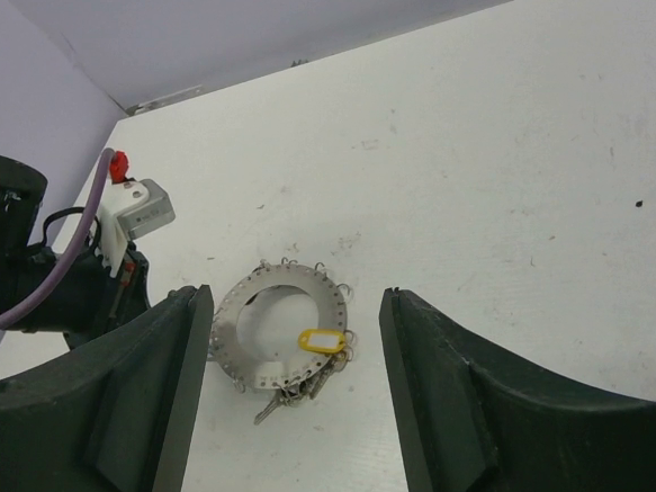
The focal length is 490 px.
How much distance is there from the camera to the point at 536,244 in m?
0.437

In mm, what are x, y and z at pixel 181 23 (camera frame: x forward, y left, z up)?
(806, 249, 378)

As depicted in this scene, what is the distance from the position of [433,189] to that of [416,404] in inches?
17.05

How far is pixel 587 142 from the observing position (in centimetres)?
46.9

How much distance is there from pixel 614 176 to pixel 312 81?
44.9 cm

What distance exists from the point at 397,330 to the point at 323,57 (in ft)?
2.446

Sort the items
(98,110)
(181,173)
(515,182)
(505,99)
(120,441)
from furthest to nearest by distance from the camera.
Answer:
1. (98,110)
2. (181,173)
3. (505,99)
4. (515,182)
5. (120,441)

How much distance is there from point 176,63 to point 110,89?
0.607 ft

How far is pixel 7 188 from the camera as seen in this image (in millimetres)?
292

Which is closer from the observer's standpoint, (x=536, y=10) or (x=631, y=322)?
(x=631, y=322)

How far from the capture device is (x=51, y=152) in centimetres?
86.5

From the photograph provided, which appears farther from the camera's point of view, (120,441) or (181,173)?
(181,173)

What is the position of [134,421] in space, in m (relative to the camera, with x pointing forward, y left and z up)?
(0.085, 0.034, -0.031)

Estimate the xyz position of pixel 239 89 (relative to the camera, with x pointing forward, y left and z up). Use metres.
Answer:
(0.829, 0.154, 0.269)

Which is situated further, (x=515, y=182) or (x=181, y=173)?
(x=181, y=173)

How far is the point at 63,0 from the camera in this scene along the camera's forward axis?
793 mm

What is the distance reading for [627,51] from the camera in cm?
50.4

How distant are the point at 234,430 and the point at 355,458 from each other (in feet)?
0.426

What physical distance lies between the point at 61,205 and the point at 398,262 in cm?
69.0

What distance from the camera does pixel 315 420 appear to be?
442mm

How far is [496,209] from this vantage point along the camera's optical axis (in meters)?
0.474

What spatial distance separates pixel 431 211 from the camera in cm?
50.8

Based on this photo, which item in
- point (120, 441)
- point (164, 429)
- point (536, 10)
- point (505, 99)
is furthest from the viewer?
point (536, 10)
